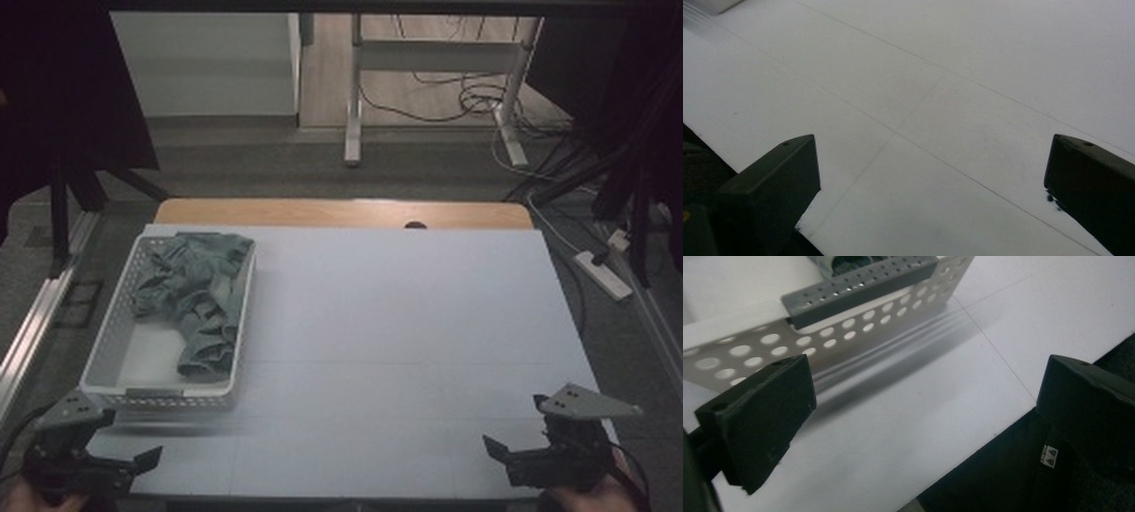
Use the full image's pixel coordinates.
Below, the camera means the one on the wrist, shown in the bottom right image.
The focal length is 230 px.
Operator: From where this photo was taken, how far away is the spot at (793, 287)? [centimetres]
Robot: 19.3 cm.
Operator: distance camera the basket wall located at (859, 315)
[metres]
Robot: 0.143 m.
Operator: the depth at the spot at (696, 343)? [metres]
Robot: 0.085 m.
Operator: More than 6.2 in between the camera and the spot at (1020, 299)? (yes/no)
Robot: Yes.
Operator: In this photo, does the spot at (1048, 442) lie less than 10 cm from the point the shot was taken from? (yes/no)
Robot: No.
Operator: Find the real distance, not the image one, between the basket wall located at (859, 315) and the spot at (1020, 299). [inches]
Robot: 6.9 in.
